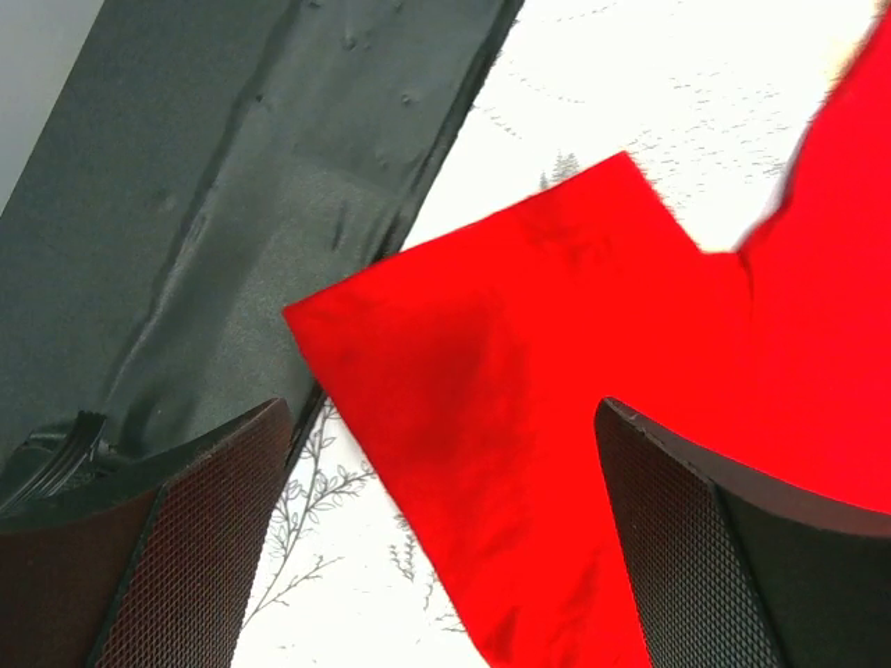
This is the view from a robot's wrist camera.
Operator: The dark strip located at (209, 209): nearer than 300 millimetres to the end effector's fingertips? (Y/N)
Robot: Y
